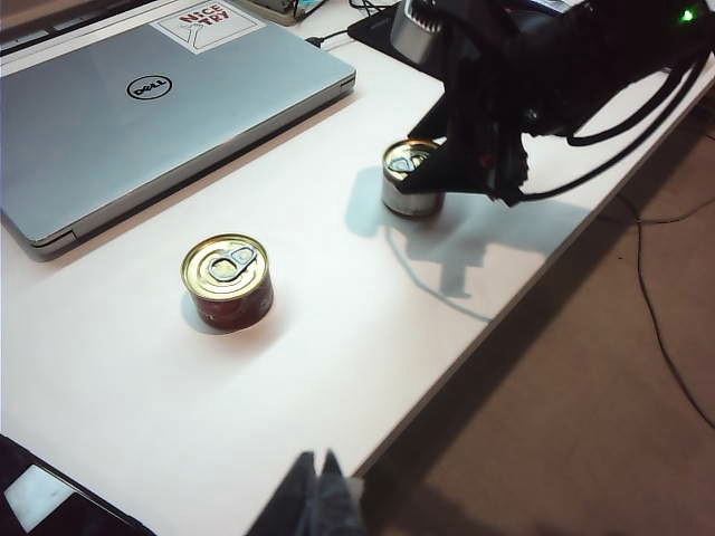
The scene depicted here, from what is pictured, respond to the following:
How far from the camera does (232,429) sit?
0.971 ft

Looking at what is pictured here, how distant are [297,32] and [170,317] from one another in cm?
39.5

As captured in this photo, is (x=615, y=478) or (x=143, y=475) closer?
(x=143, y=475)

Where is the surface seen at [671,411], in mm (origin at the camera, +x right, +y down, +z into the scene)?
(680, 317, 1137)

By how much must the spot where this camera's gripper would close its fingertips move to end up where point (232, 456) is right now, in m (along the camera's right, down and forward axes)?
(-0.066, 0.067, 0.192)

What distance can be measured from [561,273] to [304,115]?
1.071 meters

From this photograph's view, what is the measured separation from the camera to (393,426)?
0.300 m

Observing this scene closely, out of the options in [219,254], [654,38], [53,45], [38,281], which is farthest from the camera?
[53,45]

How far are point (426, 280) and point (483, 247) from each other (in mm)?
57

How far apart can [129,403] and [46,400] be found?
4.9 centimetres

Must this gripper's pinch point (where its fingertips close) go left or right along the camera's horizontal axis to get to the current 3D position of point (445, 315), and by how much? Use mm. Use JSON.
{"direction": "right", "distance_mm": 63}

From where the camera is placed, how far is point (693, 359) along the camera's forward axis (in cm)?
122.1

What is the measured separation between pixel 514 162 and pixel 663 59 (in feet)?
0.292

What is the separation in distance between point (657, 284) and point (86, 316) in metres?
1.399

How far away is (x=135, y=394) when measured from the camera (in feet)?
1.009

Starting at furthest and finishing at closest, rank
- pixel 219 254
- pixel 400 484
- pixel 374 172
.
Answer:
pixel 400 484, pixel 374 172, pixel 219 254

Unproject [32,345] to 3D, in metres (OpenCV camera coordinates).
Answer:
(-0.214, 0.049, 0.326)

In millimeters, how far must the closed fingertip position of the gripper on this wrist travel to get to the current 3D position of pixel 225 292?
230

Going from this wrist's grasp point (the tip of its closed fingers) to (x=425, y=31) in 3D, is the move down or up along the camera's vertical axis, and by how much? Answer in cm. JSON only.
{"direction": "up", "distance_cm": 17.4}

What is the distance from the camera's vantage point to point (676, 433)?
110.5 centimetres

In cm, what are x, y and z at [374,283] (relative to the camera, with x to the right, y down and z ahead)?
(0.6, 1.0, 36.5)

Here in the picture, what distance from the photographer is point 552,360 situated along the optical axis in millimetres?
1204

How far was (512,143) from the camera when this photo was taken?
1.008ft

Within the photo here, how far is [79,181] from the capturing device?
0.391 m

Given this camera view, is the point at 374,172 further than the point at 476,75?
Yes

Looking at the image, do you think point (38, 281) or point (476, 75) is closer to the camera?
point (476, 75)

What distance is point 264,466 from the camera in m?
0.284
